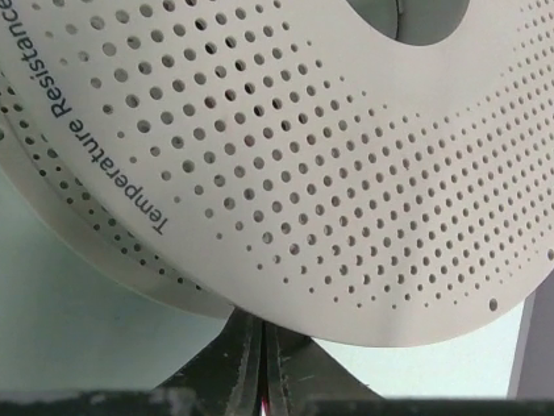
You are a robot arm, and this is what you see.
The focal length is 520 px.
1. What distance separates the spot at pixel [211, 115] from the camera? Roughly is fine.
about 10 cm
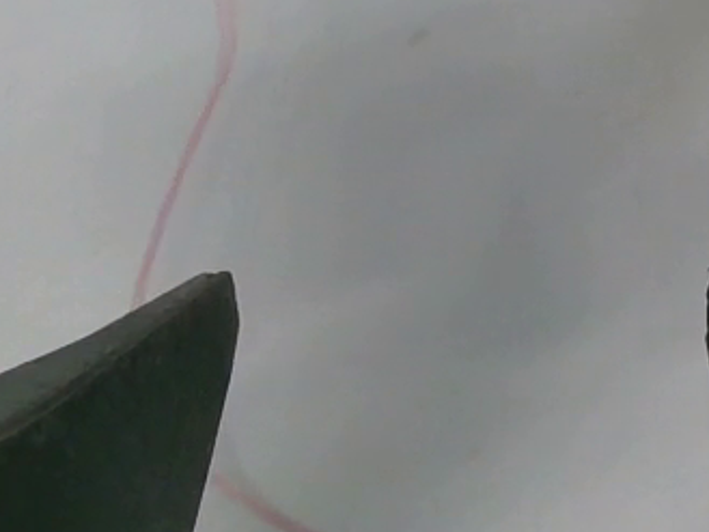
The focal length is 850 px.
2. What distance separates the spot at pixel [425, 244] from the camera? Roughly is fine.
about 29 cm
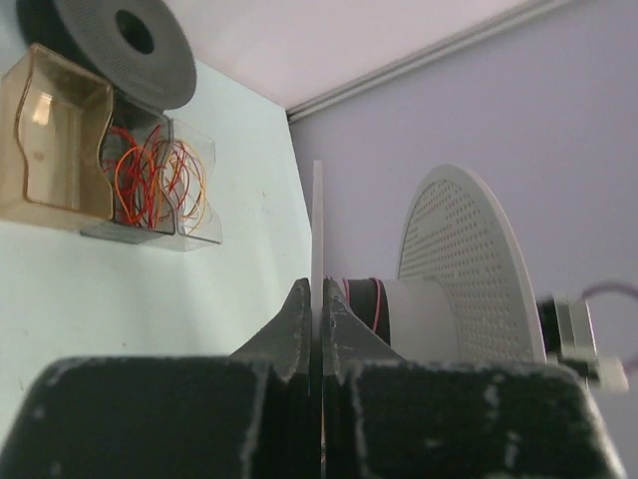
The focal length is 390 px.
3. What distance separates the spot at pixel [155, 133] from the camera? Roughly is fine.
about 49 cm
